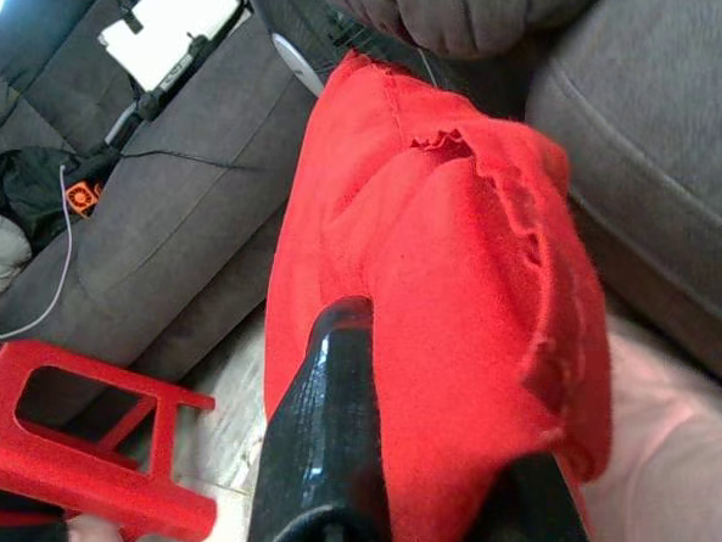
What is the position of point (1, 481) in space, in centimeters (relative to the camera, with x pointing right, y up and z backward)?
(-54.5, -32.0, -73.7)

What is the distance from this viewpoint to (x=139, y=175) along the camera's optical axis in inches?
34.84

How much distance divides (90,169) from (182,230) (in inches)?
17.14

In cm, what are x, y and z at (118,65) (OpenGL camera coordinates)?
(-58.2, 49.4, -115.9)

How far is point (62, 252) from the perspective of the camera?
3.400 ft

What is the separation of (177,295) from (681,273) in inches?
34.96

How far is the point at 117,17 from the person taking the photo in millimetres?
1133

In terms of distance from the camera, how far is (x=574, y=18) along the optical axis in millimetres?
231

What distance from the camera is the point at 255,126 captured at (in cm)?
81.1

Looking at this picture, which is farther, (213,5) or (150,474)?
(213,5)

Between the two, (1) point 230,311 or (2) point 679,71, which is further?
(1) point 230,311

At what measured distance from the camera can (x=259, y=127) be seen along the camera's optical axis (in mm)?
812

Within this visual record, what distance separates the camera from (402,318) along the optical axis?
62 mm

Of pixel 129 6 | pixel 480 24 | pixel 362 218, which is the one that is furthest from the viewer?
pixel 129 6

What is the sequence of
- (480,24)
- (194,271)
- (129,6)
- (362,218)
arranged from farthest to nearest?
(129,6), (194,271), (480,24), (362,218)

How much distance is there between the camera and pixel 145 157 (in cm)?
88.9

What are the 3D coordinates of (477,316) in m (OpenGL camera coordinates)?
(0.014, -0.005, -0.059)

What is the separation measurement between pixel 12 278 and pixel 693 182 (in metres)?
1.406

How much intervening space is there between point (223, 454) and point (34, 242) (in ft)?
2.431

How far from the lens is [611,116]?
20.8cm

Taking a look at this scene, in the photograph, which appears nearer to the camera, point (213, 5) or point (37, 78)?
point (213, 5)

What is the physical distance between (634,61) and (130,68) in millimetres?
1101

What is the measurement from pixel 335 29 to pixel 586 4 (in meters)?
0.407
